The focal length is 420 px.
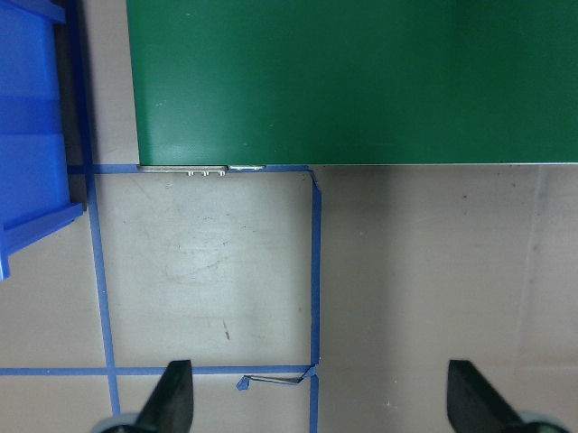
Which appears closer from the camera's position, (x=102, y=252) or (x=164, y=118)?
(x=164, y=118)

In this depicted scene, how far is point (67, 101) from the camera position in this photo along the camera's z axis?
426mm

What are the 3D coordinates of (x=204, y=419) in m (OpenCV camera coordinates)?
(-0.106, 0.247, 0.513)

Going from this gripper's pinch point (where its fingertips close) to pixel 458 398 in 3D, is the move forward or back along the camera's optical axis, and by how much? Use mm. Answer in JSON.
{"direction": "back", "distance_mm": 24}

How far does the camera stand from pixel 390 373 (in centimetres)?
50.2

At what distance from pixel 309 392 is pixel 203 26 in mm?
414

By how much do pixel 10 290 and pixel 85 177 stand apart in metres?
0.164

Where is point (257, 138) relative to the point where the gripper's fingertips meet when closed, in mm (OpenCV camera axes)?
(-42, -128, 207)

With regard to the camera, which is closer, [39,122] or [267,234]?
[39,122]

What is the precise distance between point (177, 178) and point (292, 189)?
123 mm

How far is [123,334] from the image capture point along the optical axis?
0.487 meters

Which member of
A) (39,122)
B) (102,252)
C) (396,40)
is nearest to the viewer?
(396,40)

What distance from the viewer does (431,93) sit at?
14.26 inches

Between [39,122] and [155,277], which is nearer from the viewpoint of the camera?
[39,122]

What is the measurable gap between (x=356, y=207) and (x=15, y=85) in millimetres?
335

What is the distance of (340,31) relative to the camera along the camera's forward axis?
350mm

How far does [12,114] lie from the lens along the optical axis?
34.6 centimetres

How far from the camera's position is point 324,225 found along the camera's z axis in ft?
1.509

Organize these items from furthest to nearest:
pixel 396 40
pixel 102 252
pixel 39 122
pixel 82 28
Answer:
pixel 102 252, pixel 82 28, pixel 39 122, pixel 396 40

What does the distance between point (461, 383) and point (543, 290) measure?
1.377 ft

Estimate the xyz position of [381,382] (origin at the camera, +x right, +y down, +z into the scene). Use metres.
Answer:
(0.109, 0.199, 0.505)

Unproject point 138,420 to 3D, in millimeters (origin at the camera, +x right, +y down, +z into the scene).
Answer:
(-40, 54, 110)

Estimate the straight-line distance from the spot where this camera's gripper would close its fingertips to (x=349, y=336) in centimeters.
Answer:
34.5

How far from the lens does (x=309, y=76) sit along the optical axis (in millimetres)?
358

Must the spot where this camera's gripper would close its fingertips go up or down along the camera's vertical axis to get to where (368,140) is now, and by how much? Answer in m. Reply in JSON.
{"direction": "up", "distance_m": 0.126}

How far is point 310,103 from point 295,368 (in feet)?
1.019

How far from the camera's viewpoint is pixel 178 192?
1.476 feet
